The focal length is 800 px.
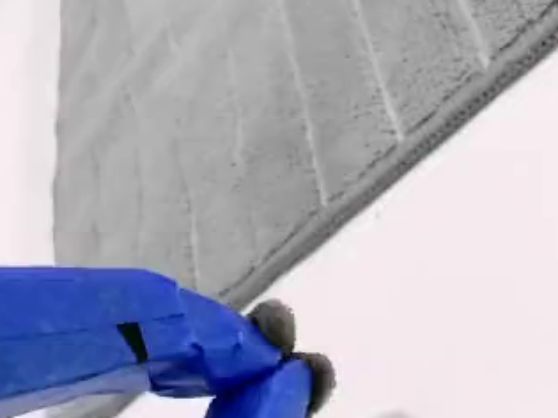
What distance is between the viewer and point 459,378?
0.140 m

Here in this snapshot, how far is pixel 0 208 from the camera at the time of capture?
36.2cm

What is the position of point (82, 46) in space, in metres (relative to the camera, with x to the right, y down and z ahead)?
(-0.080, -0.066, 0.352)

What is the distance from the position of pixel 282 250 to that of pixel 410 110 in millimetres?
44

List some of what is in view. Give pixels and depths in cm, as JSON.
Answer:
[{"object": "towel", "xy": [252, 57], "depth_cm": 23.7}]

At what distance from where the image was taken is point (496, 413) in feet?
0.430

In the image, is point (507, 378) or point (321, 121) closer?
point (507, 378)

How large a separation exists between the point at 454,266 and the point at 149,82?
16.5 centimetres

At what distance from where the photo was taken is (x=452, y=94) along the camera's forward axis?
166 mm

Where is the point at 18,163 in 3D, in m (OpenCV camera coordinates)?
(-0.111, -0.019, 0.363)

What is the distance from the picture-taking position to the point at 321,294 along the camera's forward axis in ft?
0.579

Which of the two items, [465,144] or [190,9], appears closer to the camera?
[465,144]

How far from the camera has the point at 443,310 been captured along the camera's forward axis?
0.485 feet

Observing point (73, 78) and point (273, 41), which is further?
point (73, 78)

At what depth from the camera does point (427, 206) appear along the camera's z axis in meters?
0.161

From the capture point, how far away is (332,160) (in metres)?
0.189

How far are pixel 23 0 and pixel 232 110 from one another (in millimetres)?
252

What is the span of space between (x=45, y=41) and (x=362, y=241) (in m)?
0.267
